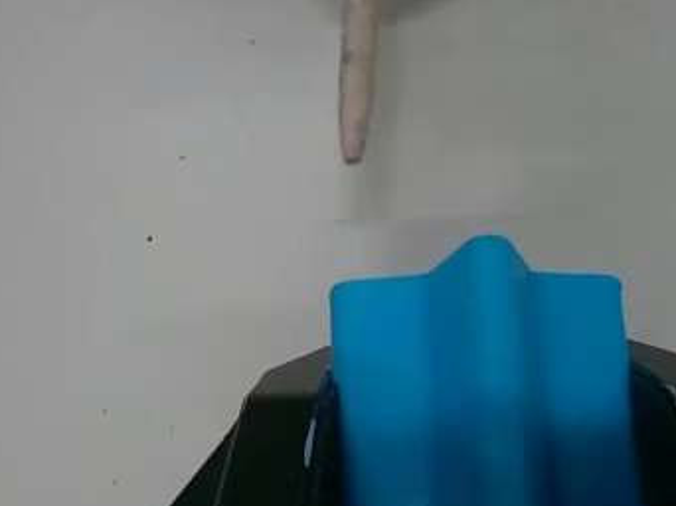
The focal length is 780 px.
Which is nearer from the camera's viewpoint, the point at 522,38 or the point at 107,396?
the point at 107,396

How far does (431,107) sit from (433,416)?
60mm

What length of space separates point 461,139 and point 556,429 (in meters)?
0.056

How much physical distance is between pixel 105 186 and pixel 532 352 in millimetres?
72

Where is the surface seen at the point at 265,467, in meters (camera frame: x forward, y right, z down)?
(0.067, -0.006, 0.019)

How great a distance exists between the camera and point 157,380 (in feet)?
0.342

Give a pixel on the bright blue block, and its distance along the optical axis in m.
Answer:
(483, 410), 0.071 m

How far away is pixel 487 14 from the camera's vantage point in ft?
0.427

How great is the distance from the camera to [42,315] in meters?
0.110

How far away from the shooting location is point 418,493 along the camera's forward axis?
7.4 centimetres

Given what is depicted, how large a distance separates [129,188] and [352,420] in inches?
2.26

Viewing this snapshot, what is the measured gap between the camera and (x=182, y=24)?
133 mm

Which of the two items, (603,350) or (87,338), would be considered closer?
(603,350)

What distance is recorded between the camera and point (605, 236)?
11.0 centimetres

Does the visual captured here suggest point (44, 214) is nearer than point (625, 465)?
No

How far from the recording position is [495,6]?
0.131m

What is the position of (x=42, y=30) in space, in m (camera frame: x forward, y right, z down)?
(0.134, -0.049, -0.037)

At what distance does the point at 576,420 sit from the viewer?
7.6 cm
